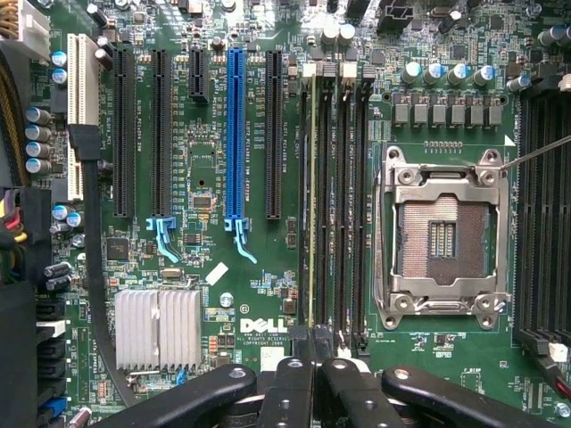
**Question:** Determine the distance from the processor socket at pixel <441, 237> to the spot at pixel <335, 216>. Report lengths in centimetres. Roughly is fine. Digits only.
**Answer:** 6

**Question:** Give me the depth of the processor socket at pixel <441, 237>. Report lengths in centimetres. Roughly is fine. Digits only.
**Answer:** 20

**Question:** depth of the ram at pixel <310, 204>
Report lengths in centimetres. Roughly is fine. Digits only.
**Answer:** 19

**Question:** Between the ram at pixel <310, 204> and the spot at pixel <363, 269>, what's the distance, in centimetres? Roughly is fine. Digits only.
**Answer:** 5

**Question:** what is distance of the spot at pixel <363, 269> to the camera
Report lengths in centimetres. Roughly is fine. Digits only.
**Answer:** 20

**Question:** distance the spot at pixel <370, 178> and the spot at pixel <534, 348>
Report lengths in centimetres. Roughly is fine. Digits only.
**Answer:** 13

